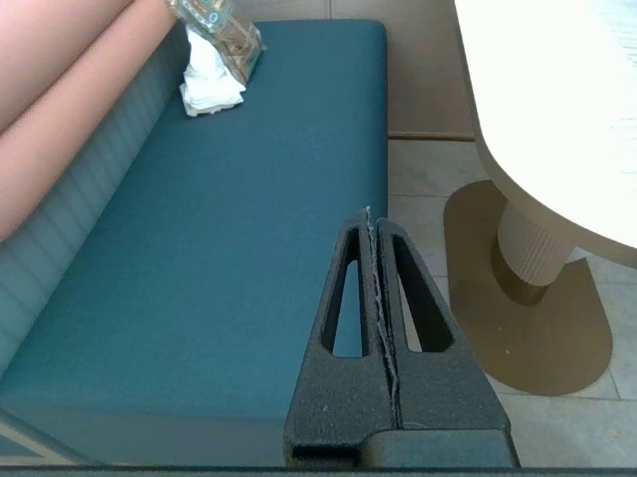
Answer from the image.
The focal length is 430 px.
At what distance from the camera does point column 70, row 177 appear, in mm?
About 759 mm.

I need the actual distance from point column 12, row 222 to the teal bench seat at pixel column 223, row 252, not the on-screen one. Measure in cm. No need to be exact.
The distance is about 29 cm.

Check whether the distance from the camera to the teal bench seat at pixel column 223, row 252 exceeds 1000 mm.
no

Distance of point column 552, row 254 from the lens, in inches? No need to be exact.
Roughly 37 in from the viewpoint.

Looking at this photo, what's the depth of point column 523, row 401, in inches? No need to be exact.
38 in.

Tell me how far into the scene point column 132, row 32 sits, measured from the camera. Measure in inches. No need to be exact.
32 in.

